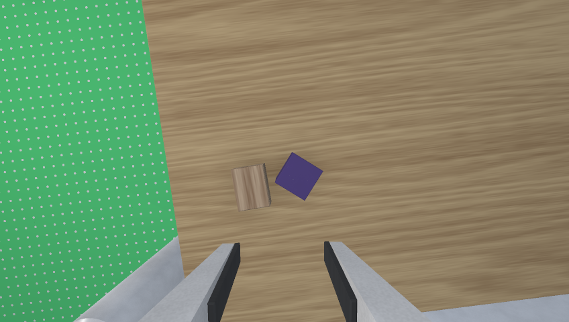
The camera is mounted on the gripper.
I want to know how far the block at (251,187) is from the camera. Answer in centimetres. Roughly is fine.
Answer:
26 cm or so.
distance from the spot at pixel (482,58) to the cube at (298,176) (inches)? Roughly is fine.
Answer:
approx 12 in
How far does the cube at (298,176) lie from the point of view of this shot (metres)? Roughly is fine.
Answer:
0.25 m, roughly.
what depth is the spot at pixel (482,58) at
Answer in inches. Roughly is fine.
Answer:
It's 11 in away.
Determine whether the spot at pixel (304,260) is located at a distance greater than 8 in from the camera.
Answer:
Yep
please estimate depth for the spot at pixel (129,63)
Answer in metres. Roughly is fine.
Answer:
Roughly 1.04 m.
